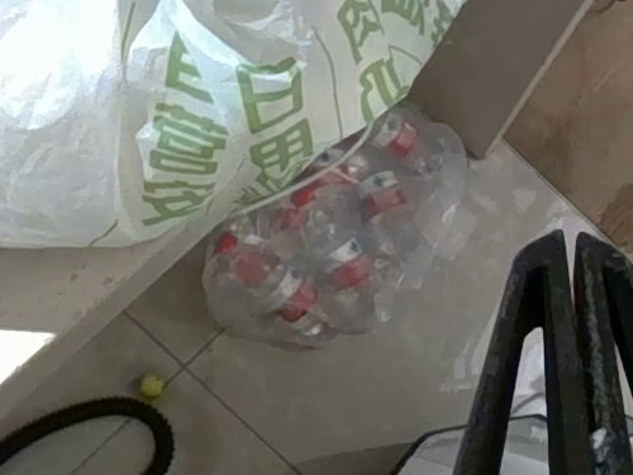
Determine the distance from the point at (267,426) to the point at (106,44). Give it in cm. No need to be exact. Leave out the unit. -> 94
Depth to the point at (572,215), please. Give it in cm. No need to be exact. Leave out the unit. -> 129
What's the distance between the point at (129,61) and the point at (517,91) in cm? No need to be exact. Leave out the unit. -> 90
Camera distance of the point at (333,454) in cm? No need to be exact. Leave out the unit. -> 116
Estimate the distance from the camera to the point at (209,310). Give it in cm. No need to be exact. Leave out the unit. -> 120
